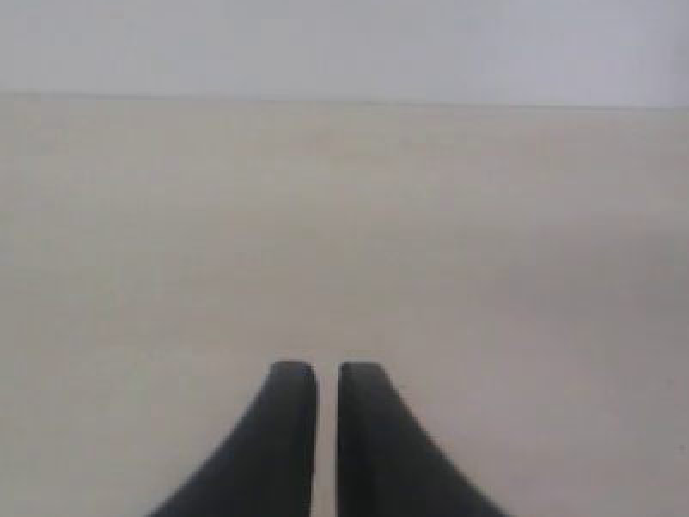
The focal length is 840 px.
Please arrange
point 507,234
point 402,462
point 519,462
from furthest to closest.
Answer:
point 507,234, point 519,462, point 402,462

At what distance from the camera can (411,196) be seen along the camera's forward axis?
55.1cm

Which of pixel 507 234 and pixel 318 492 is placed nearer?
pixel 318 492

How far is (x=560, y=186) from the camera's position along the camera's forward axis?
0.560 m

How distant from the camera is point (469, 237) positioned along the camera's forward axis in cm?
50.8

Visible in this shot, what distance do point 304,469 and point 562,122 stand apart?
0.597 meters

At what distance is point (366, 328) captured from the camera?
43.5 centimetres

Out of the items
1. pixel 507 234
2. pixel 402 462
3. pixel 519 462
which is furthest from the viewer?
pixel 507 234

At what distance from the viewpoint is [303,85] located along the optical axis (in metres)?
0.663

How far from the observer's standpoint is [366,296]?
1.500 feet

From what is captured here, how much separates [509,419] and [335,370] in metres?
0.287

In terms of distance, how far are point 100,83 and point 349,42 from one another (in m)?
0.202

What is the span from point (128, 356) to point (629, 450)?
235mm

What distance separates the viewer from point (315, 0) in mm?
620

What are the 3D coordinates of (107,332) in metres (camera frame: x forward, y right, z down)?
(0.431, -0.120, 0.037)

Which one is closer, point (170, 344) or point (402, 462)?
point (402, 462)

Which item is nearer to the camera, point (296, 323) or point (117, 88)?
point (296, 323)

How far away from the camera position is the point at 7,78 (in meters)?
0.673

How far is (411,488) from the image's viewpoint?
0.082 m

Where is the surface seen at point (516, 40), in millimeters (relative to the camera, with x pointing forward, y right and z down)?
(631, 129, -164)

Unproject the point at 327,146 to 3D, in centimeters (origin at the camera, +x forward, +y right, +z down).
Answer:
(61.1, -1.3, -8.1)

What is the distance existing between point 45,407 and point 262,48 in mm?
353

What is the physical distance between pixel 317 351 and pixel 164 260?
12.2cm
